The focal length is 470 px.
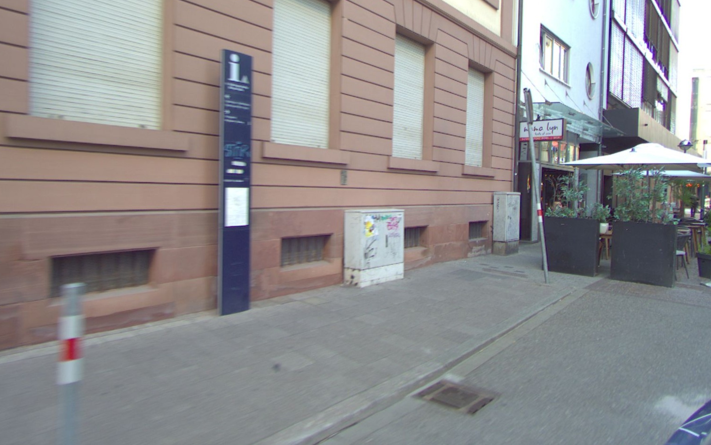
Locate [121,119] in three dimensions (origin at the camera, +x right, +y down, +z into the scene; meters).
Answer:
(-2.38, -1.00, 4.54)

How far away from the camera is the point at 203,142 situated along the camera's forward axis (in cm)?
504

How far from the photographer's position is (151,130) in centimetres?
450

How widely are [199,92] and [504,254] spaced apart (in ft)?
26.1

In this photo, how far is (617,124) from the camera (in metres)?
18.2

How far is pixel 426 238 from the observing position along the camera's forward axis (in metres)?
8.94

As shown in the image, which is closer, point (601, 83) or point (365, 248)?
point (365, 248)

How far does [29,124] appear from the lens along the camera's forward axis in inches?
145

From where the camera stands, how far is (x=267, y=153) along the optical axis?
226 inches

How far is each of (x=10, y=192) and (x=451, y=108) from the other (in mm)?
7688

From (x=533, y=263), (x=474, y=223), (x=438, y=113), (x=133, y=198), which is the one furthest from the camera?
(x=474, y=223)

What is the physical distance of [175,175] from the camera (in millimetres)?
4812

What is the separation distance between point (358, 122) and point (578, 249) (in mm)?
4737

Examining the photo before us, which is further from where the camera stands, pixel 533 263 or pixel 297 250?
pixel 533 263

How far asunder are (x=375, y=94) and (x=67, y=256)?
4.96 m

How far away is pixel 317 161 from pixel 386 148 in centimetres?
170

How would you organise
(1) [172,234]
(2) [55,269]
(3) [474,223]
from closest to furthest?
(2) [55,269] → (1) [172,234] → (3) [474,223]

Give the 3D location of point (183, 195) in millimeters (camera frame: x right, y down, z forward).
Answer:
(-1862, -279, 4908)

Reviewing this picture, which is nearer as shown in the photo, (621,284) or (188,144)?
(188,144)

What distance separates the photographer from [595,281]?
7964mm

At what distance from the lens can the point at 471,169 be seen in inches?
397

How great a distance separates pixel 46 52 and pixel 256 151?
94.4 inches

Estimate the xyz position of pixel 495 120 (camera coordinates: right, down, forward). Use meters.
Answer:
(3.27, -2.30, 11.10)
